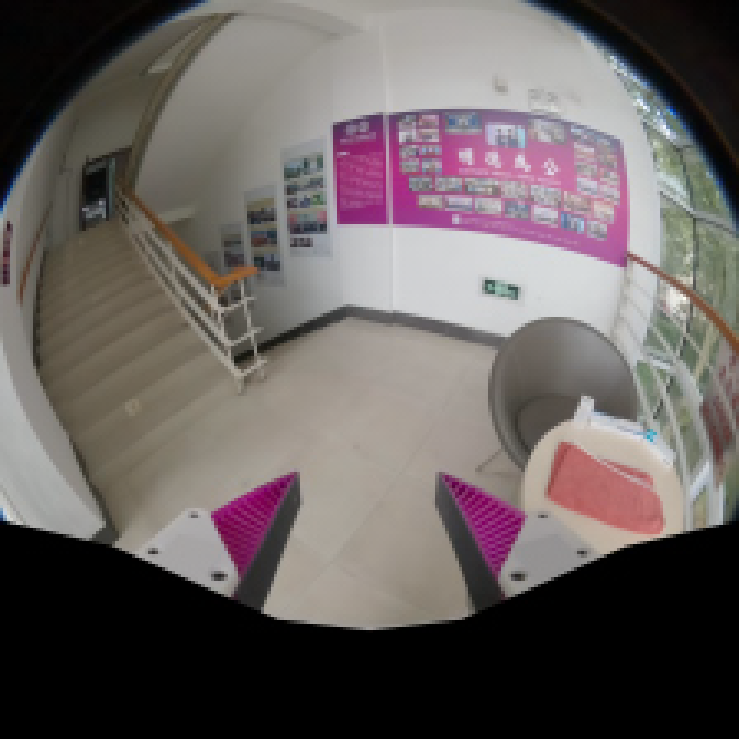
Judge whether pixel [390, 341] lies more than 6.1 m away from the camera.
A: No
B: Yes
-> A
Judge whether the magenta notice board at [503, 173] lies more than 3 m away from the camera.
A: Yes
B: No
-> B
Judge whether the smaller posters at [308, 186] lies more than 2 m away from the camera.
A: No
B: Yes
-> B
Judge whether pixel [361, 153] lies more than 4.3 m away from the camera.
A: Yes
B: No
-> B
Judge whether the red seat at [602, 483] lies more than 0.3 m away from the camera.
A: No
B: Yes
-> B
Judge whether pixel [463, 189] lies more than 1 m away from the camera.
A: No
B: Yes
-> B
